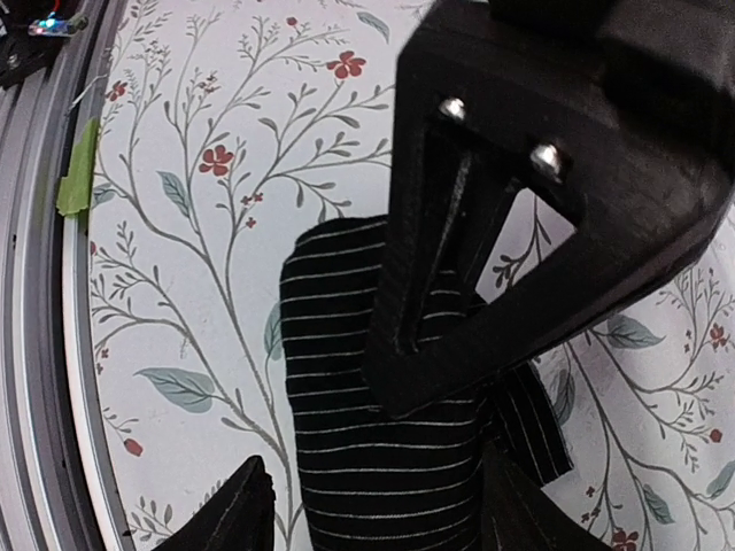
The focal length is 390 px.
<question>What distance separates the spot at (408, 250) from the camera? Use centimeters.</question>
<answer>Around 8.0 cm.</answer>
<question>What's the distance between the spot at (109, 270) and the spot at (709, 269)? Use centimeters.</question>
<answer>roughly 27.5 cm</answer>
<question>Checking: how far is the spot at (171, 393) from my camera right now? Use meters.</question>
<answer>Its depth is about 0.126 m.</answer>
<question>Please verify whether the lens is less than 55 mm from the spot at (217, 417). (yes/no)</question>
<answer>No.</answer>
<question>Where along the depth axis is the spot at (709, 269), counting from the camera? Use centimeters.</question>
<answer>Approximately 14.2 cm.</answer>
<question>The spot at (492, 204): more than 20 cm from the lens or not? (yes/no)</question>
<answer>No.</answer>
